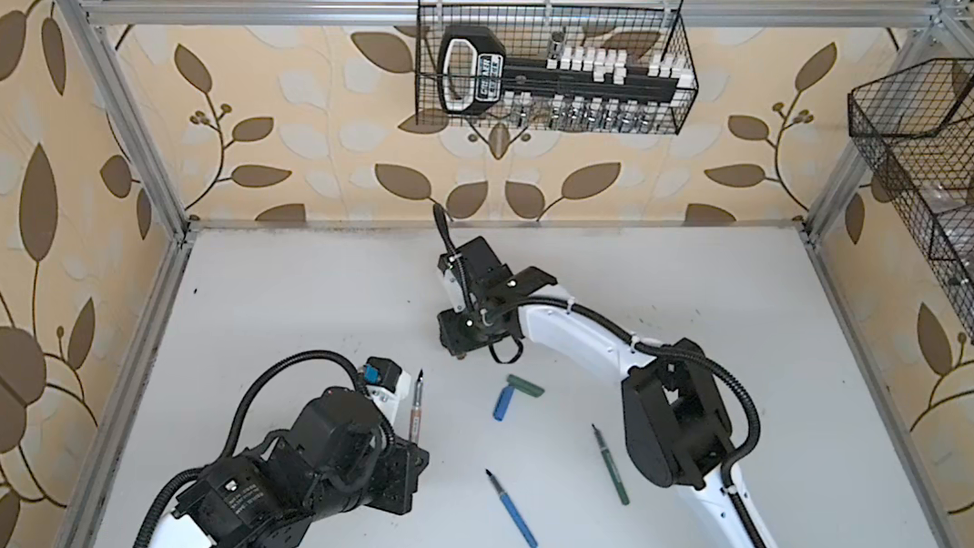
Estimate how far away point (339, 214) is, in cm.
125.2
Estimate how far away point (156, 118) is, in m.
1.089
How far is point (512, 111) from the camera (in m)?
0.885
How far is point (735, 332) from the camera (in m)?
1.082
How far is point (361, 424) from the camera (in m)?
0.556
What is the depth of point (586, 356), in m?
0.711
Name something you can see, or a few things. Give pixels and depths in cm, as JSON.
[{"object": "black tool in basket", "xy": [476, 72], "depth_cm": 84.6}, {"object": "green pen", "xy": [625, 500], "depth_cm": 89.9}, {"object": "aluminium frame back bar", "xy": [95, 9], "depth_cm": 93.0}, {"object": "blue pen", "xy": [513, 511], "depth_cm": 88.5}]
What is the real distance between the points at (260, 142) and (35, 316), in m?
0.442
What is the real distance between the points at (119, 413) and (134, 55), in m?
0.546
